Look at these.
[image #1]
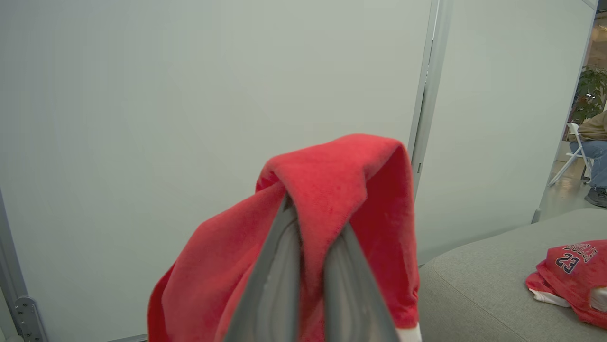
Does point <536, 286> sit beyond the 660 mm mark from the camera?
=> Nope.
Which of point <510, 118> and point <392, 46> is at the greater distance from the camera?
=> For point <510, 118> versus point <392, 46>, the deeper object is point <510, 118>.
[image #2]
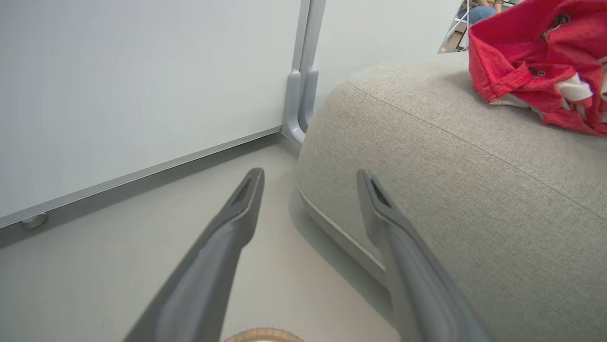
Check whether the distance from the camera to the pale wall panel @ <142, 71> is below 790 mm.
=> Yep.
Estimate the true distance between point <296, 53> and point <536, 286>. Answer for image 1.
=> The straight-line distance between point <296, 53> and point <536, 286> is 652 mm.
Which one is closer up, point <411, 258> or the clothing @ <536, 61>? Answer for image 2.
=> Between point <411, 258> and the clothing @ <536, 61>, the one more in the foreground is point <411, 258>.
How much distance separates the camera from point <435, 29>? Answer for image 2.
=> Point <435, 29> sits 960 mm from the camera.
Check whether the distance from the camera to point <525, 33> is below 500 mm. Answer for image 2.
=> Yep.
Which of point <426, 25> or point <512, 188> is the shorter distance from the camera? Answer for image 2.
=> Comparing how far point <426, 25> and point <512, 188> are from the camera, the nearer is point <512, 188>.
